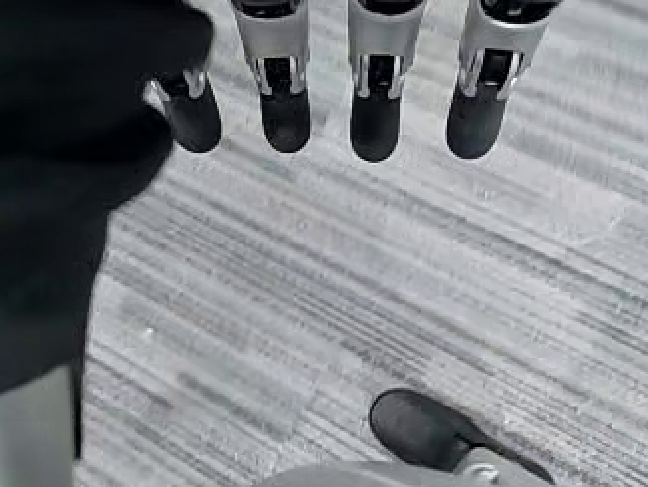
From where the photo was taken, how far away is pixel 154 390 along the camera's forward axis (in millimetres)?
665

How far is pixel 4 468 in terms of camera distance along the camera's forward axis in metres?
0.07

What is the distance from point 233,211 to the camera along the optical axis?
689 mm

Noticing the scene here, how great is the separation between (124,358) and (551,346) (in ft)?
1.46

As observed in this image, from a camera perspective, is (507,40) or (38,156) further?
(507,40)

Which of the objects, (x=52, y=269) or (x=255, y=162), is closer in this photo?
(x=52, y=269)

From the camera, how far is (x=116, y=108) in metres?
0.07

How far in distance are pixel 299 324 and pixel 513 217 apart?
0.796 ft

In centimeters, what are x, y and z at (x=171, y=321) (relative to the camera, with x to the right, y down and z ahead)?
(-16.4, 8.5, 67.7)

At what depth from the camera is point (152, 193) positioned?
71.2cm

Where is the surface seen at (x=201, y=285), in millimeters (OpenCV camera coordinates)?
(-132, 46, 679)

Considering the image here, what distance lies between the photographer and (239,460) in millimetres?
631

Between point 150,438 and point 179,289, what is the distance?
0.530 ft

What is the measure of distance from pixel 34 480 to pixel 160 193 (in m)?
0.66

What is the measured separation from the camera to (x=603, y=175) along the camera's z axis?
620mm

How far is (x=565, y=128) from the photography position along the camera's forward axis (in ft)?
2.09

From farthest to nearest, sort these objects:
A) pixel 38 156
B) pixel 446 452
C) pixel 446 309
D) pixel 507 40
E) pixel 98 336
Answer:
pixel 98 336 → pixel 446 309 → pixel 446 452 → pixel 507 40 → pixel 38 156

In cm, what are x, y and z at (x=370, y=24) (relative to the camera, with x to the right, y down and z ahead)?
(1.1, -5.2, 15.5)

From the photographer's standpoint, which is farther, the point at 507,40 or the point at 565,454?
the point at 565,454

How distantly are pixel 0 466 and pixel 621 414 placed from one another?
606 millimetres

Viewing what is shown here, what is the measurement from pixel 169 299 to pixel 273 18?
569mm

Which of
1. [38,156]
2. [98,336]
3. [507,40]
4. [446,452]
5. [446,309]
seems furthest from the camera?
[98,336]

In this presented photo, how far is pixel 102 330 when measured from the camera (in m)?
0.69
